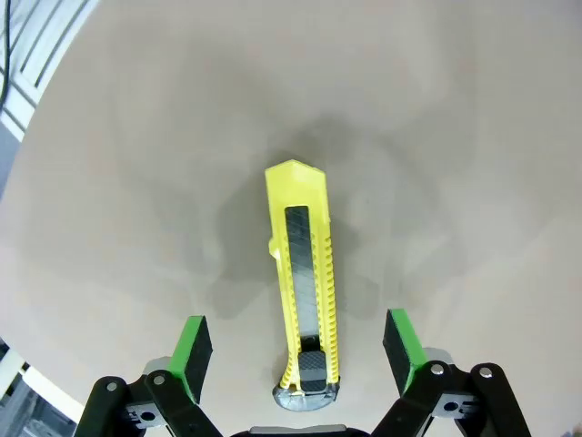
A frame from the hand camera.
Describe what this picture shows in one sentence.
A yellow utility knife with a dark slider lies on a plain, light beige surface, with the black and green fingers of a gripper at the bottom of the view.
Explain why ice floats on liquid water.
Ice floats because water expands as it freezes, making ice less dense than liquid water.
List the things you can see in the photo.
Utility knife, gripper fingers, beige surface
Who's closer to the camera, the surface at [543, 356] or the yellow utility knife at pixel [305, 272]?
the yellow utility knife at pixel [305, 272]
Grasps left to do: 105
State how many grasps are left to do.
105 grasps
